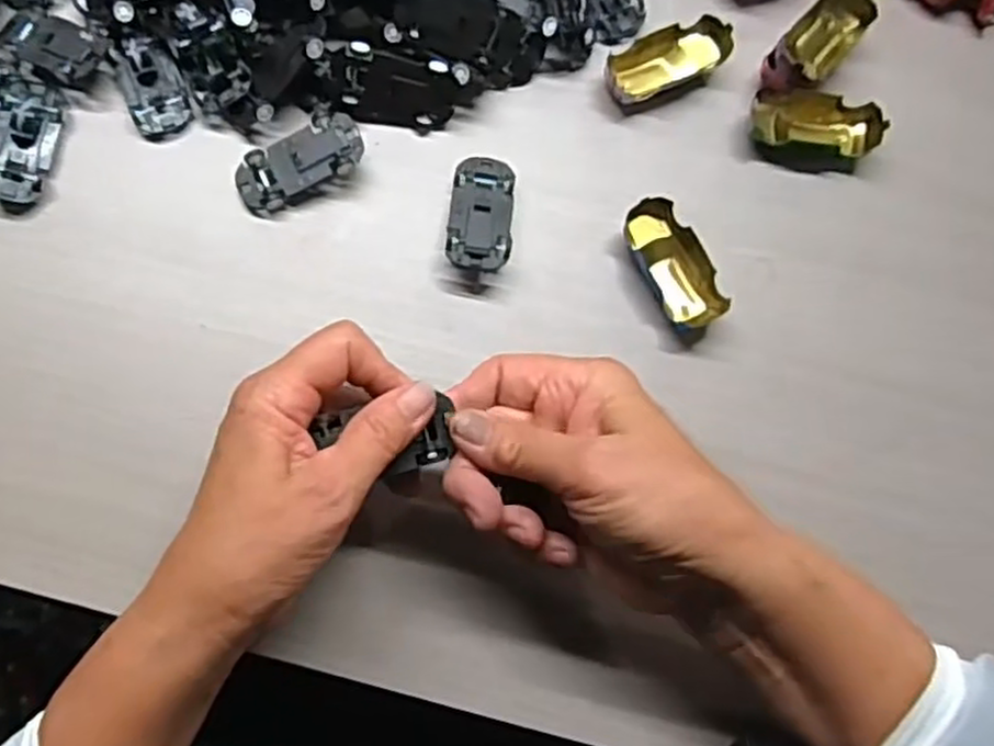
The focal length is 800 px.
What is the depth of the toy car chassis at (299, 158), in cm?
39.8
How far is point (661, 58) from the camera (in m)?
0.404
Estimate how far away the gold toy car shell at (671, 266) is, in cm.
38.7
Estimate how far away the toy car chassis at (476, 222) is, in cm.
39.2
